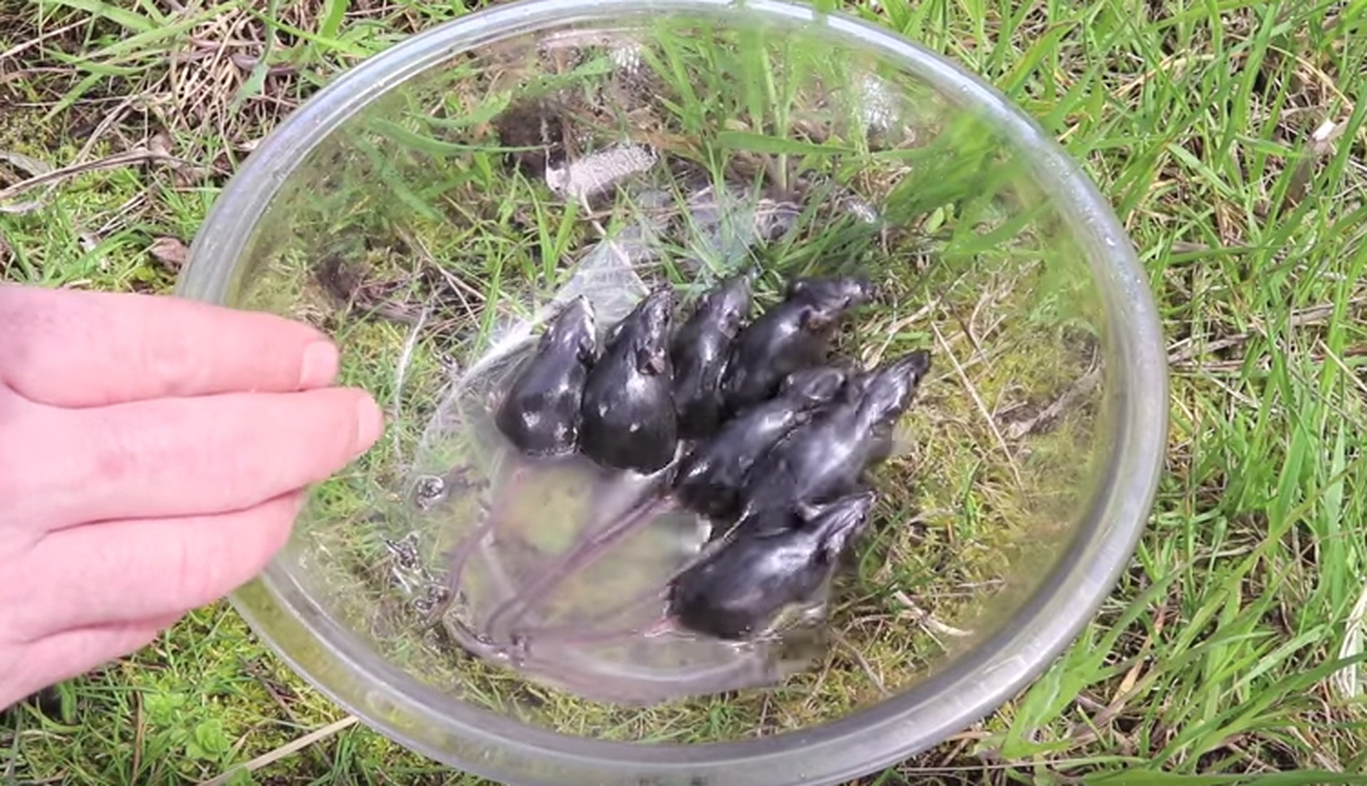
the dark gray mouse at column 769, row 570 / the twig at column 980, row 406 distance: 74 mm
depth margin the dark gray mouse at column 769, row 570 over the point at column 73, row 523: 85 mm
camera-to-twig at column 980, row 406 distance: 494 mm
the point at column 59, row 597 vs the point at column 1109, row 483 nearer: the point at column 59, row 597
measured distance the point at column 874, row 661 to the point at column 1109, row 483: 70 mm
